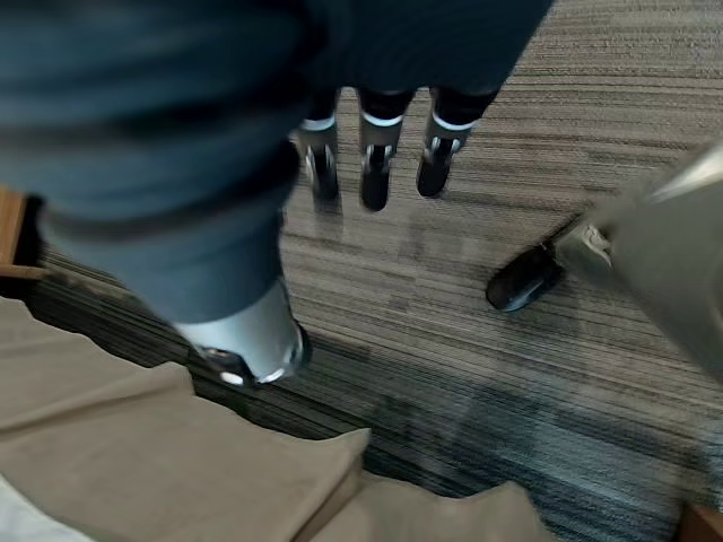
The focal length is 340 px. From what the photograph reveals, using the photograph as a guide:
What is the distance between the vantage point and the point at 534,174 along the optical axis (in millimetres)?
526

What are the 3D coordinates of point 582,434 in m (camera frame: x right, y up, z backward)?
(0.325, -0.213, -0.481)

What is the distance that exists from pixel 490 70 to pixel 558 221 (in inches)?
20.79

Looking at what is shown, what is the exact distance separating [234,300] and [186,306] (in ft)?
0.041

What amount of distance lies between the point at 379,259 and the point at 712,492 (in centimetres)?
55.2

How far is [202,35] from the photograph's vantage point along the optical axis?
47mm

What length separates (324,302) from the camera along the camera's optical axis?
0.621m

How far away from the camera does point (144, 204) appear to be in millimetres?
64

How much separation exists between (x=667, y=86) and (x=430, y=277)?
16.53 inches

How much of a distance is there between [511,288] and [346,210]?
0.308 meters

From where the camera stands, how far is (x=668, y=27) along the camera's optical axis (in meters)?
0.467

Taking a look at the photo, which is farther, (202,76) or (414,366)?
(414,366)

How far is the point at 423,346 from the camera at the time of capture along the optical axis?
558 millimetres

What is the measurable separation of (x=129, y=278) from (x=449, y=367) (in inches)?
20.63

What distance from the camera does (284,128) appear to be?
0.067 metres

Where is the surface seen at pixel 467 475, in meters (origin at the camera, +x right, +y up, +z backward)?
(0.173, -0.290, -0.515)

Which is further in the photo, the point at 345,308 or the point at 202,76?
the point at 345,308

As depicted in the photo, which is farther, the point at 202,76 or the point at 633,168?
the point at 633,168

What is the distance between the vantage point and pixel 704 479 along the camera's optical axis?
16.84 inches

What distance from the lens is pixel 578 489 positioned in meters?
0.473

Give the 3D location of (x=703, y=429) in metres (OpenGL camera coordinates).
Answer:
(0.459, -0.191, -0.435)
